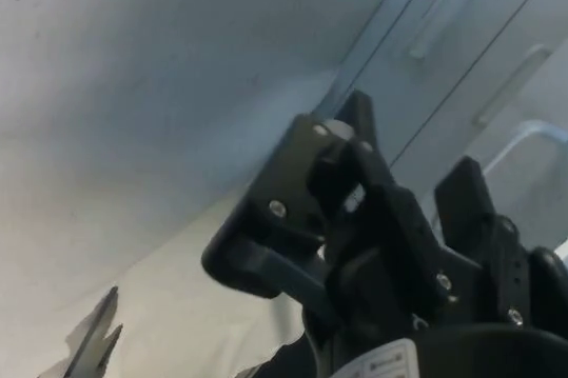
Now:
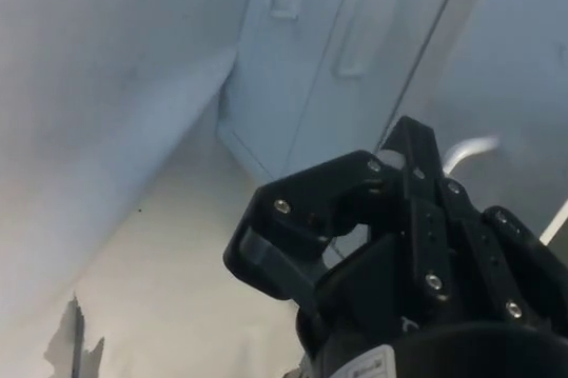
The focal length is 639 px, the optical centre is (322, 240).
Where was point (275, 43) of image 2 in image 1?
[388, 78]
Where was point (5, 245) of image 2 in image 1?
[86, 226]
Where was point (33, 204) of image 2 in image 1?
[126, 190]
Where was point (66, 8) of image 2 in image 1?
[234, 15]
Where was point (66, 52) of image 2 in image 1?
[216, 54]
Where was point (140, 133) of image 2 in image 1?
[240, 137]
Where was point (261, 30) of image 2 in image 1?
[373, 62]
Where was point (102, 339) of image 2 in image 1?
[121, 326]
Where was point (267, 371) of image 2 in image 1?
[230, 369]
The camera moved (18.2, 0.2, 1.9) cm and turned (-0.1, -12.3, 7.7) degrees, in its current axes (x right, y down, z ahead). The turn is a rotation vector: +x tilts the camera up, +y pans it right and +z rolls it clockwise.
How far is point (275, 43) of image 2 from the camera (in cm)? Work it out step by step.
Same point in image 1: (388, 78)
Lens distortion: small
With the camera's turn undone = (388, 78) rotated by (0.1, 12.3, -7.7) degrees = (508, 53)
Parallax in x = 508 - 275 = 233 px
Pixels from centre = 508 - 322 = 186 px
Depth = (focal length * move right - pixels from centre * move ahead) / parallax = (639 * 18.2 - 186 * 1.9) / 233 = (11629.8 - 353.4) / 233 = 11276.4 / 233 = 48.4 cm
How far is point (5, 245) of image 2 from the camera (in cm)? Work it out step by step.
Same point in image 1: (86, 226)
Lens distortion: small
With the camera's turn undone = (86, 226) rotated by (0.1, 12.3, -7.7) degrees = (232, 247)
Parallax in x = 232 - 5 = 227 px
Pixels from centre = 232 - 322 = -90 px
Depth = (focal length * move right - pixels from centre * move ahead) / parallax = (639 * 18.2 - (-90) * 1.9) / 227 = (11629.8 - (-171)) / 227 = 11800.8 / 227 = 52.0 cm
